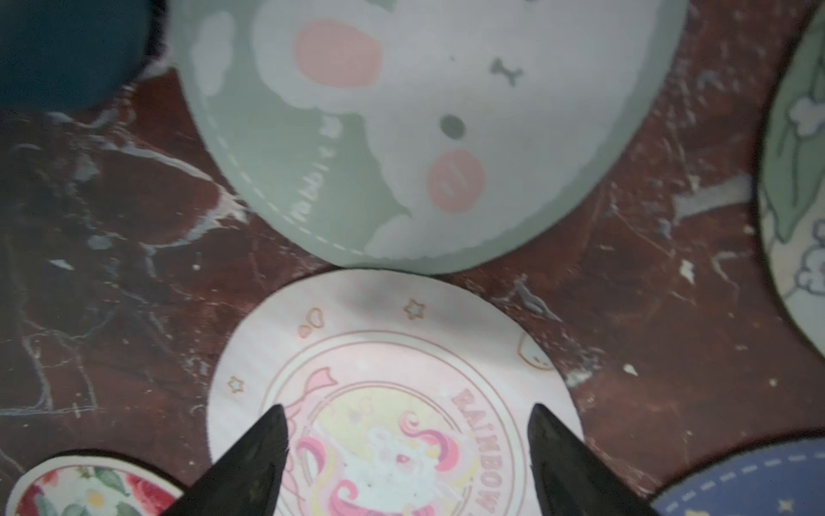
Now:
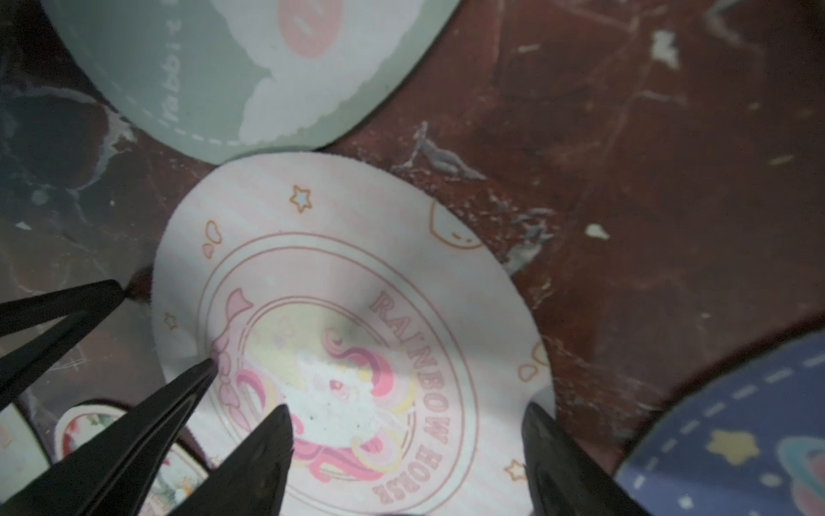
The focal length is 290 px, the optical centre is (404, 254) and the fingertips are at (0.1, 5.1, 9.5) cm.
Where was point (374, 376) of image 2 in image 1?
[441, 454]
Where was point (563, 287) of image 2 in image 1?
[602, 402]
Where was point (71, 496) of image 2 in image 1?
out of view
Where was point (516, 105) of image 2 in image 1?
[592, 280]
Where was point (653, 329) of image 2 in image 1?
[656, 438]
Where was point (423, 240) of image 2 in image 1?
[509, 357]
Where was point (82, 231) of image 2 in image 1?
[145, 284]
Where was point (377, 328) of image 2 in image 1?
[454, 416]
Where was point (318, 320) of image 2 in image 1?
[401, 403]
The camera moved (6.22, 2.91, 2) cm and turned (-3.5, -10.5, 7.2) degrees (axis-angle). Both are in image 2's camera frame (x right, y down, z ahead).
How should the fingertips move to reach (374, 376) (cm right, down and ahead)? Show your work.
In image 1: (441, 454)
Lens distortion: small
Without the rotation = (441, 454) rotated by (3.5, 10.5, -7.2) degrees = (519, 428)
Shift in x = 519 - 374 = 145 px
Pixels from centre = 519 - 404 = 115 px
Depth = (focal length * move right - pixels from centre * move ahead) / shift = (290 * 6.22 - 115 * 2) / 145 = (1803.8 - 230) / 145 = 1573.8 / 145 = 10.9 cm
Right of the camera: about -1.1 cm
Down from the camera: about 4.3 cm
From the fingertips = (right, down, depth) - fingertips = (-1.1, 4.3, 10.9) - (0.1, 5.1, 9.5) = (-1.2, -0.8, 1.4) cm
Between the fingers? maybe
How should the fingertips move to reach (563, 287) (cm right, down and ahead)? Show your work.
In image 1: (602, 402)
Lens distortion: small
Without the rotation = (602, 402) rotated by (3.5, 10.5, -7.2) degrees = (704, 370)
Shift in x = 704 - 563 = 141 px
Pixels from centre = 704 - 404 = 300 px
Depth = (focal length * move right - pixels from centre * move ahead) / shift = (290 * 6.22 - 300 * 2) / 141 = (1803.8 - 600) / 141 = 1203.8 / 141 = 8.5 cm
Right of the camera = (x - centre x) * depth / focal length = (563 - 404) * 8.5 / 290 = 4.7 cm
Down from the camera = (y - centre y) * depth / focal length = (287 - 254) * 8.5 / 290 = 1.0 cm
From the fingertips = (right, down, depth) - fingertips = (4.7, 1.0, 8.5) - (0.1, 5.1, 9.5) = (4.6, -4.1, -1.0) cm
Between the fingers? no
